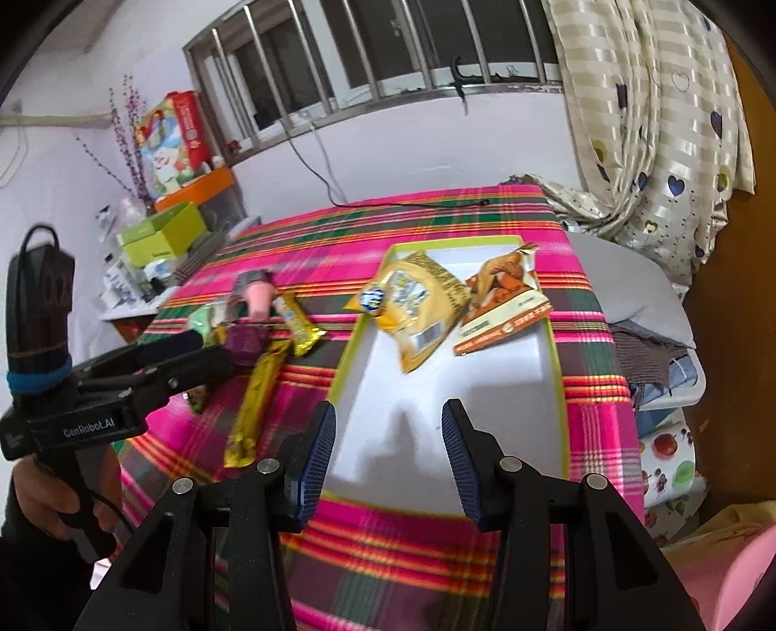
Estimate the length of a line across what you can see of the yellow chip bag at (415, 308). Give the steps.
Physical size ≈ 8.0 cm
Edge pixels: (379, 272), (444, 338)
Apparent size = sqrt((444 - 379)^2 + (338 - 272)^2) = 93 px
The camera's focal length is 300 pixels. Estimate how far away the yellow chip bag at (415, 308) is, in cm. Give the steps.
Depth = focal length * physical size / apparent size = 300 * 8.0 / 93 = 25.8 cm
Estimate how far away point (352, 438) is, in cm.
21.0
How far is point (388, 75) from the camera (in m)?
0.574
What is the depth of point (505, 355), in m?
0.228
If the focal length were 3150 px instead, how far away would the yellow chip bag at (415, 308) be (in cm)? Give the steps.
Depth = focal length * physical size / apparent size = 3150 * 8.0 / 93 = 271.0 cm
